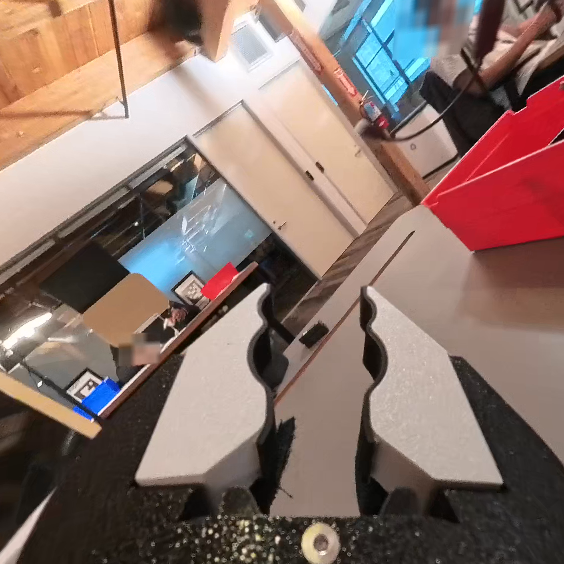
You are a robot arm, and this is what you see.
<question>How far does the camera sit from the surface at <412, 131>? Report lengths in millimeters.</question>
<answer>4318 millimeters</answer>
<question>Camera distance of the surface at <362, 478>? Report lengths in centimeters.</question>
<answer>26.7 centimeters</answer>
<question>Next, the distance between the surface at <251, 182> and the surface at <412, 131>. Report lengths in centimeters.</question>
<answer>221.3 centimeters</answer>
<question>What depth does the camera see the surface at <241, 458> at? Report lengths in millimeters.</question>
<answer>65 millimeters</answer>
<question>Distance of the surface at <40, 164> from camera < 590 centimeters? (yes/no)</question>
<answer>yes</answer>
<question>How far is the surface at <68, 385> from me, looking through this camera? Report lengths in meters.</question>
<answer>2.259 meters</answer>
